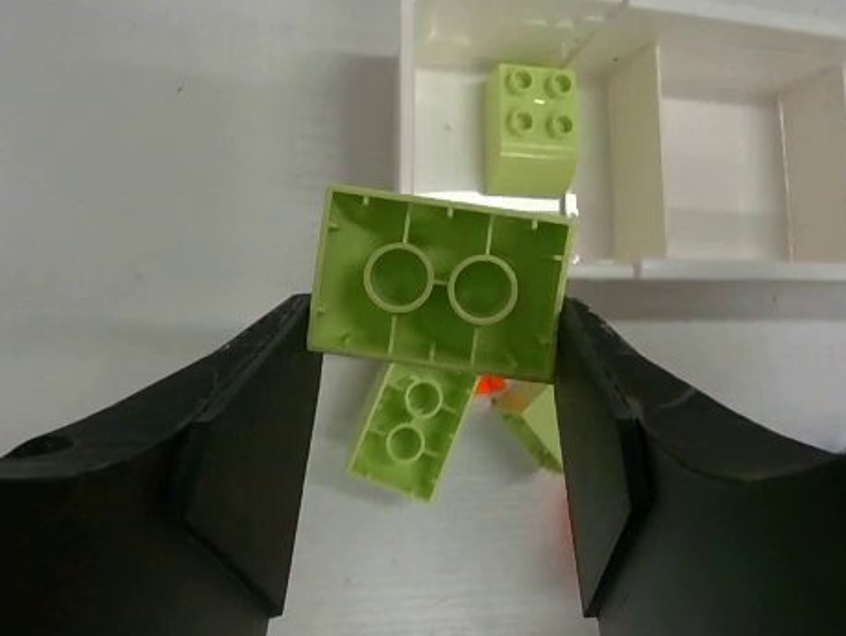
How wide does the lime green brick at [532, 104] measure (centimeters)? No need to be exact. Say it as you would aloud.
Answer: Three centimetres.
